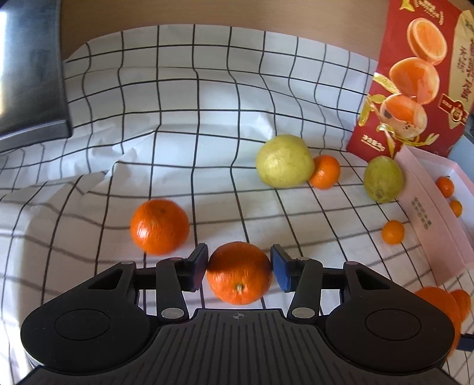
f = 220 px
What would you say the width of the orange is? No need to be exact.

4 centimeters

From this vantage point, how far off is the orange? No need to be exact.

12 centimeters

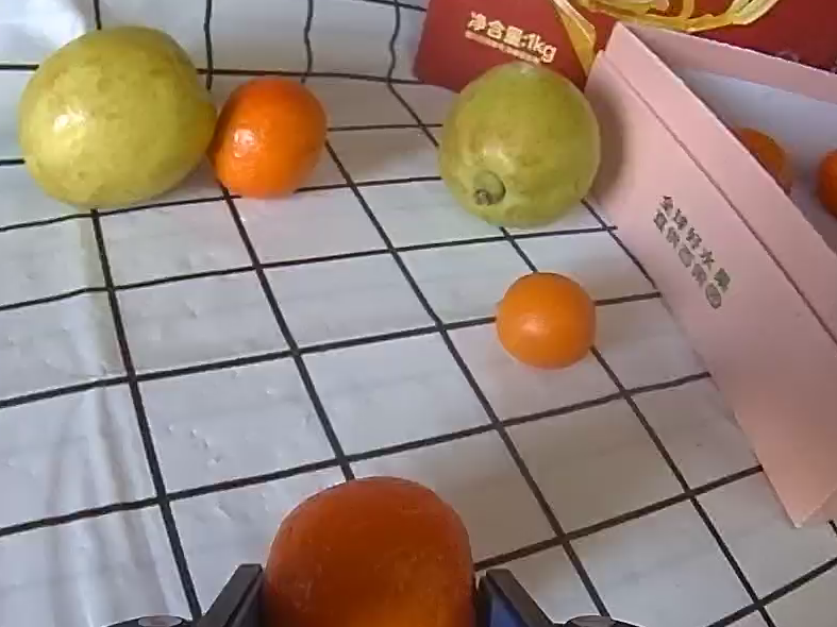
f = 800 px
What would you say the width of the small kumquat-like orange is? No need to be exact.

3 centimeters

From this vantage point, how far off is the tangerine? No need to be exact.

25 centimeters

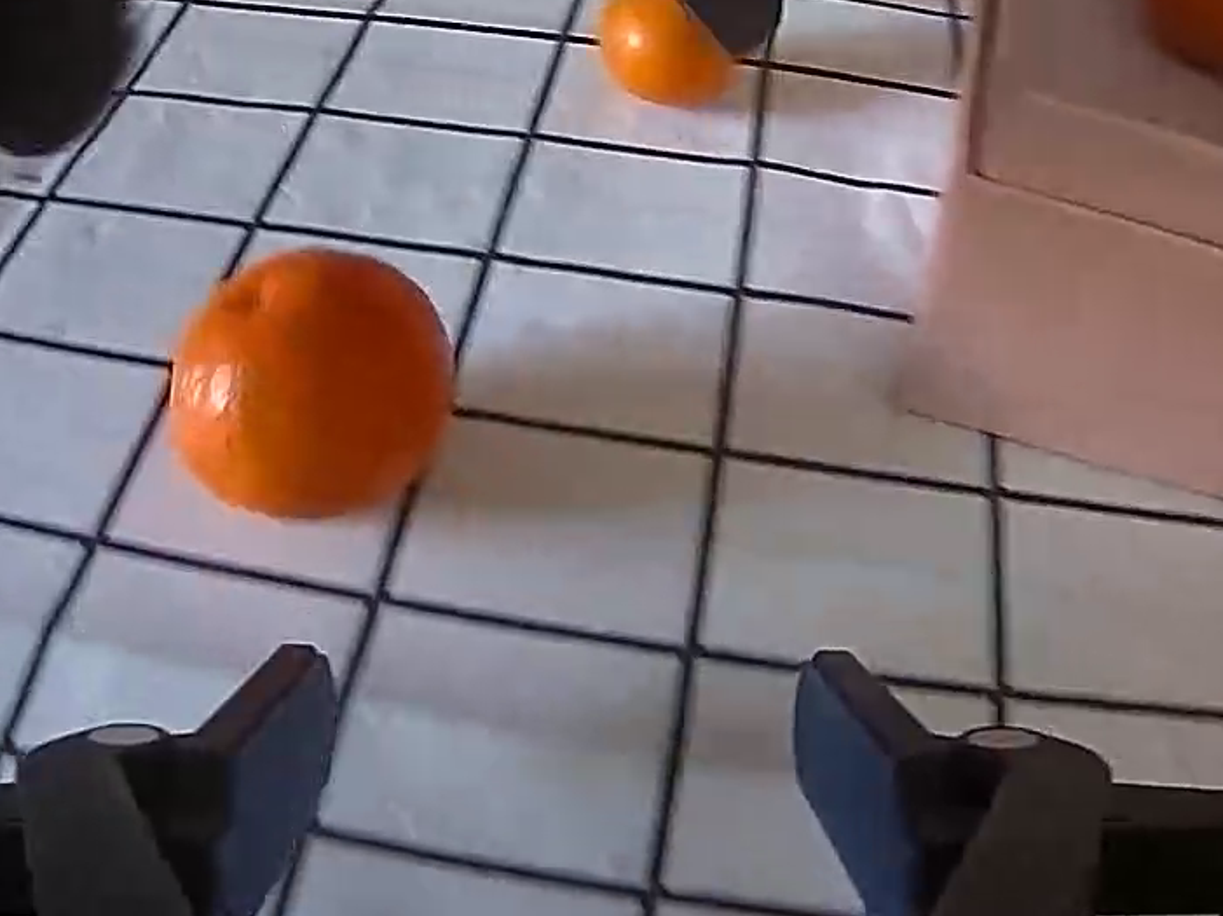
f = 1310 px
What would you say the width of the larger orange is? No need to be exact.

4 centimeters

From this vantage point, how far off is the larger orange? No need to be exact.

18 centimeters

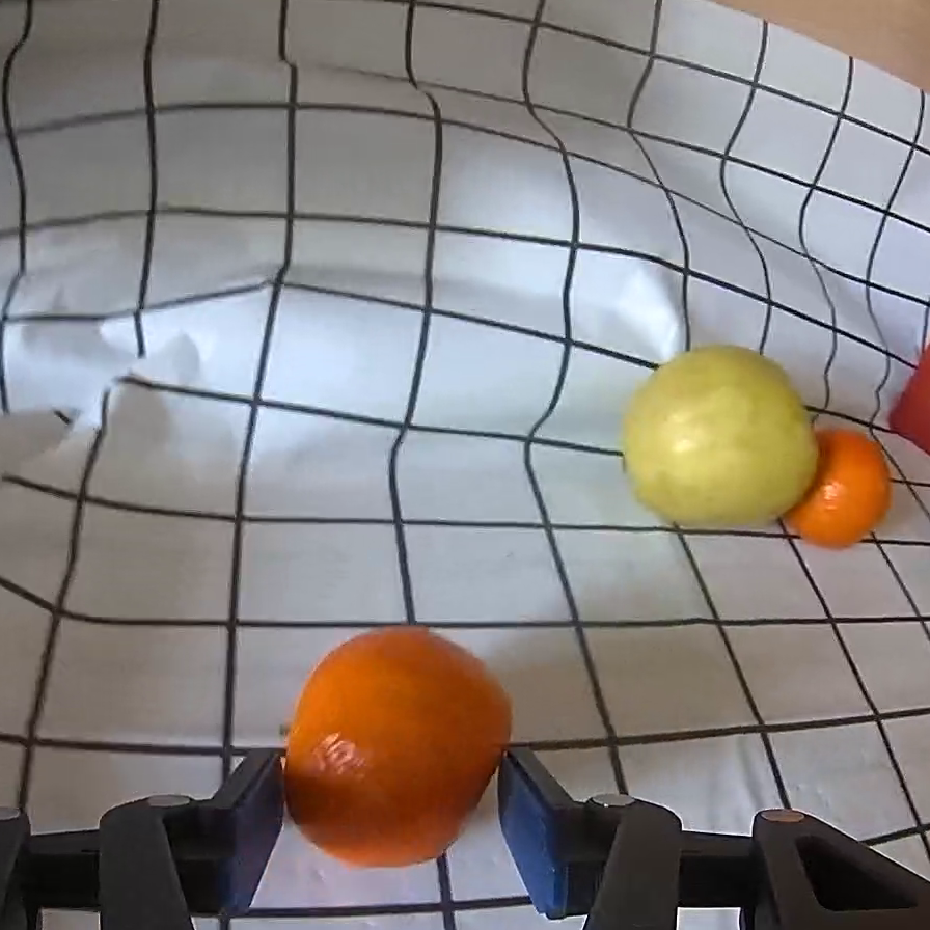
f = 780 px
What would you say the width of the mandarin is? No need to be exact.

4 centimeters

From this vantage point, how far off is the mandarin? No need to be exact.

13 centimeters

